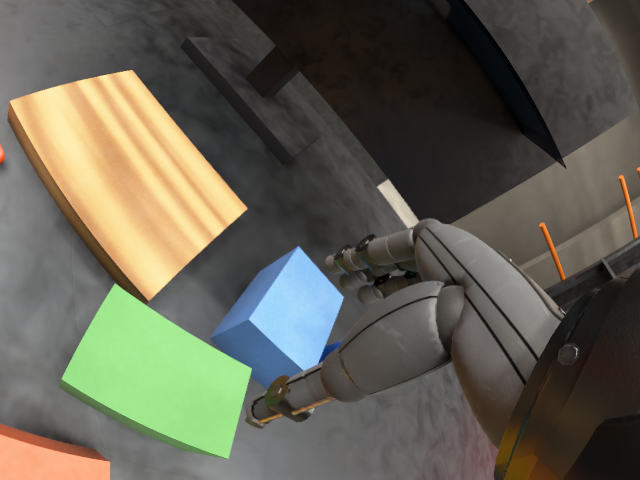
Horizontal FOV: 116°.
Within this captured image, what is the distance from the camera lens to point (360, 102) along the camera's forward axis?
1.813ft

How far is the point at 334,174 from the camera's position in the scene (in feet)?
2.47

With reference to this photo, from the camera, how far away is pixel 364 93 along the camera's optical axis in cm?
54.1

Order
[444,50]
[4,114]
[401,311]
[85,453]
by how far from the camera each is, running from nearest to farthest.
[401,311]
[85,453]
[4,114]
[444,50]

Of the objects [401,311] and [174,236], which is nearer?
[401,311]

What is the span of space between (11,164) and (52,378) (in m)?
0.22

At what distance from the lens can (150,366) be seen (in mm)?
185

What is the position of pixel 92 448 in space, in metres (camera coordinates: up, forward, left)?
(-0.175, 0.175, 0.191)

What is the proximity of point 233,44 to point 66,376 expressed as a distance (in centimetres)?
74.5

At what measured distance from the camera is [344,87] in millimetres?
546

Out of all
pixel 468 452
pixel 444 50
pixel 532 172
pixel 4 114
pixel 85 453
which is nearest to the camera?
pixel 85 453

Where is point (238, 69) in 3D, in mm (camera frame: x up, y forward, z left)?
(365, 594, 174)

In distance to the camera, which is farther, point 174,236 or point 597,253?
point 597,253

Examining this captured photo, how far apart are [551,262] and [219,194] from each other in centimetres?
482.6

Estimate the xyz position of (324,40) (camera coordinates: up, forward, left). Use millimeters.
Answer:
(371, 508, -8)

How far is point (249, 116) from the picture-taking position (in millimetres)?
564

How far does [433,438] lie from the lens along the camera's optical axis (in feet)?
1.77

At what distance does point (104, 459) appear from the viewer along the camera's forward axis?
13.7cm

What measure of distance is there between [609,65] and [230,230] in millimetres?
732

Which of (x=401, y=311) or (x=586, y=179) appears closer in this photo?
(x=401, y=311)

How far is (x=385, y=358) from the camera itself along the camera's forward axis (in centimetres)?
7.8

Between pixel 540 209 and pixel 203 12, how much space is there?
453.3 cm

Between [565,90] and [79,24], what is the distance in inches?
34.08
